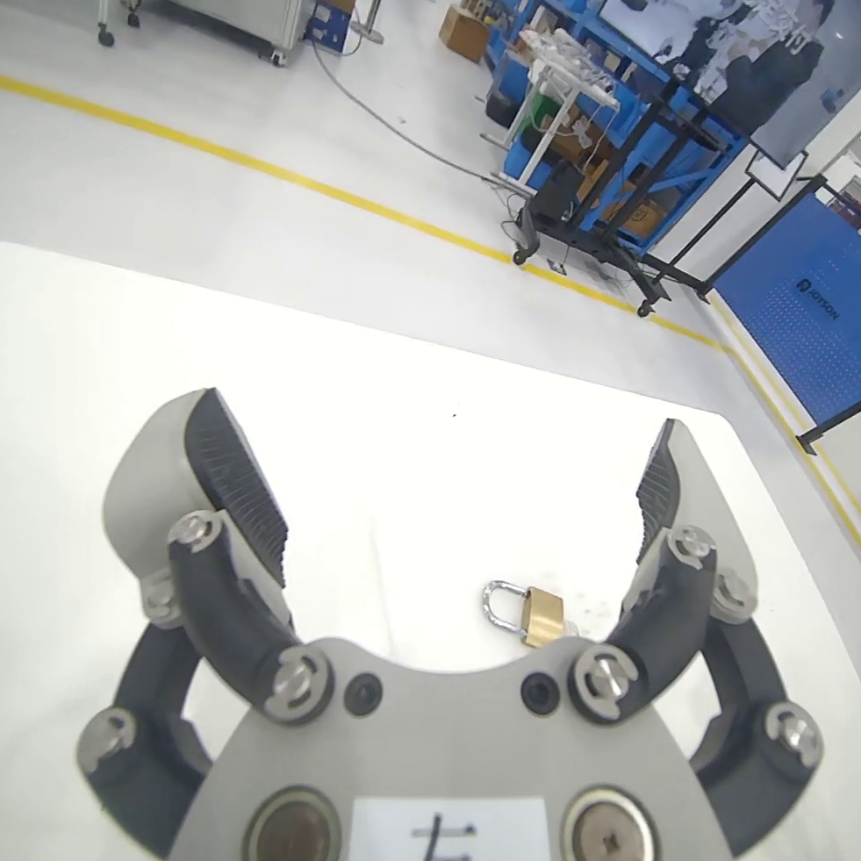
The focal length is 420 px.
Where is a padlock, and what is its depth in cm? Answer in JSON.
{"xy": [543, 624], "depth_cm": 33.7}
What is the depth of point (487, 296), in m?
2.002
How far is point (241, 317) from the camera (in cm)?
37.8
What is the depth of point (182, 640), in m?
0.076
